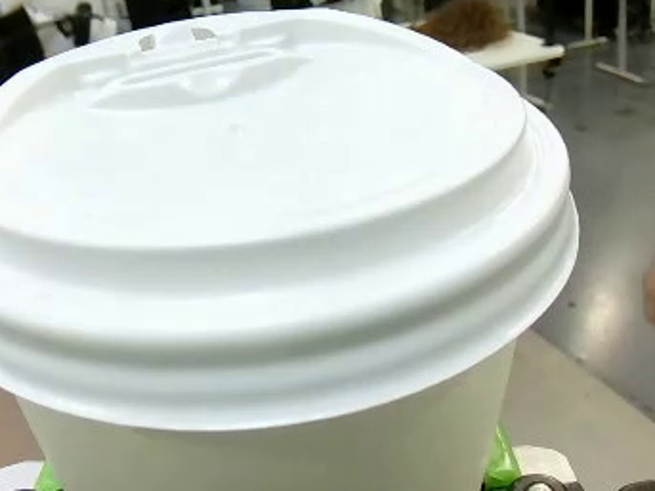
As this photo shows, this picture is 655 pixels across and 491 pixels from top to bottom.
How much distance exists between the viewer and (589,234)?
2.776 meters

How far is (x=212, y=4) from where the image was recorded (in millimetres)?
4978

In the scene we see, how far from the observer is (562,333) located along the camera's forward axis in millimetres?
2260

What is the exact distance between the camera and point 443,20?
197.9 centimetres

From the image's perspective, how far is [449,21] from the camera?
1.964m

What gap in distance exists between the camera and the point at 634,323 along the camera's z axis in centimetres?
225.2

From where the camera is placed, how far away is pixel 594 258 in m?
2.617

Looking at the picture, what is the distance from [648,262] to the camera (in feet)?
8.374
